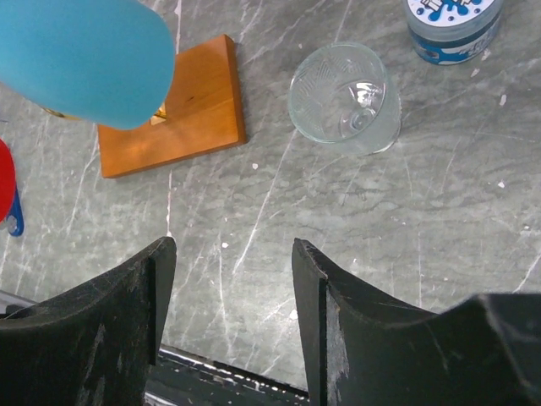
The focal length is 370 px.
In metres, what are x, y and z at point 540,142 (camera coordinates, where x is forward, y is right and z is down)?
(0.290, 0.205, -0.046)

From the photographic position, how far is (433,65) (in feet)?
1.06

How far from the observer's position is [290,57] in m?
0.38

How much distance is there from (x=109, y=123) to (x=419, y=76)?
0.853 feet

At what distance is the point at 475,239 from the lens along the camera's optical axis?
1.012 ft

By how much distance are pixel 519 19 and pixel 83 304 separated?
0.36m

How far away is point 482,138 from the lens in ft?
1.00

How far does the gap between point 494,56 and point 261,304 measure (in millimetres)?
307

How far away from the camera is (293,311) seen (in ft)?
1.23

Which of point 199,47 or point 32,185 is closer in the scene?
point 199,47

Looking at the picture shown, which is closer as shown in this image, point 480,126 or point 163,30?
point 163,30

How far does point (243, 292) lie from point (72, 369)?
345mm

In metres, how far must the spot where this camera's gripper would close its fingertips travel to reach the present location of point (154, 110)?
0.12

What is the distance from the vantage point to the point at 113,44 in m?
0.18

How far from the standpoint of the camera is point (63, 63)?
0.563 feet

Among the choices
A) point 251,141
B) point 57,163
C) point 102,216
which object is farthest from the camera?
point 57,163

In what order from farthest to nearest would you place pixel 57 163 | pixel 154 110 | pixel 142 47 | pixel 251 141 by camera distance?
pixel 57 163 > pixel 251 141 > pixel 154 110 > pixel 142 47

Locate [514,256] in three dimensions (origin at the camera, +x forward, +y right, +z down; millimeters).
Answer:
(297, 190, 42)

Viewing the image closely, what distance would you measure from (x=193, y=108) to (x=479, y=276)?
1.048 ft

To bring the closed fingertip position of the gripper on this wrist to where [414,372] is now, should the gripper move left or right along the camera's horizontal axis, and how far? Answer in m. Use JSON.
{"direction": "right", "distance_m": 0.034}

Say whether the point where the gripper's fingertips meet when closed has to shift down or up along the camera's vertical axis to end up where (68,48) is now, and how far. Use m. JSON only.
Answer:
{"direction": "up", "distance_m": 0.092}

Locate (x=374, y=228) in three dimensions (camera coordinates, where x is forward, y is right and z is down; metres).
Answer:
(0.342, 0.094, 0.024)

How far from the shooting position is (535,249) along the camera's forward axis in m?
0.29

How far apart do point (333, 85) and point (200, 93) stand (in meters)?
0.18

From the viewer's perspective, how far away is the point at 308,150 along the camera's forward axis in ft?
1.21

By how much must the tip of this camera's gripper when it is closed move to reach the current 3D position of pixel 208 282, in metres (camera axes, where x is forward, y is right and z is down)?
(0.271, -0.057, 0.074)
